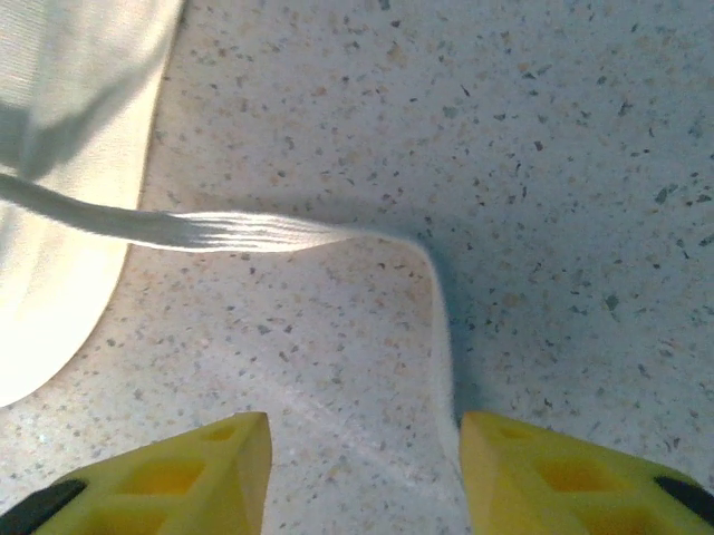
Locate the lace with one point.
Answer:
(441, 334)

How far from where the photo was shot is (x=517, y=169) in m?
0.127

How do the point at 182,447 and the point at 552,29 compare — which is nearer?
the point at 182,447

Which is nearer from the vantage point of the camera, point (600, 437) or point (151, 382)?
point (600, 437)

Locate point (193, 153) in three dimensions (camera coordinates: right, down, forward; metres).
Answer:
(-0.060, -0.043, 0.158)

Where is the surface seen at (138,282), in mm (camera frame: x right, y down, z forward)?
(-86, 4, 170)

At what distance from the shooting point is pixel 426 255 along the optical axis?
0.447ft

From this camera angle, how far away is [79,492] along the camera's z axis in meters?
0.061

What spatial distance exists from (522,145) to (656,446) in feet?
0.306

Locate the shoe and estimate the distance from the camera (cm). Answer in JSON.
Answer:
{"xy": [67, 167], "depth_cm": 13.8}

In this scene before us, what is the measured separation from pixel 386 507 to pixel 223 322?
86 mm

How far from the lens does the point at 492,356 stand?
133 millimetres

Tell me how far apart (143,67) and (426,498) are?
0.569ft

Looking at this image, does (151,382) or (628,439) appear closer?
(628,439)

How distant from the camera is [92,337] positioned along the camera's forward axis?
17.9 cm

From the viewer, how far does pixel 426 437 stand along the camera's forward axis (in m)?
0.141

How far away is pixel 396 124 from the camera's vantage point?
0.136 meters

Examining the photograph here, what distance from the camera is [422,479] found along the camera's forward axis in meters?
0.142
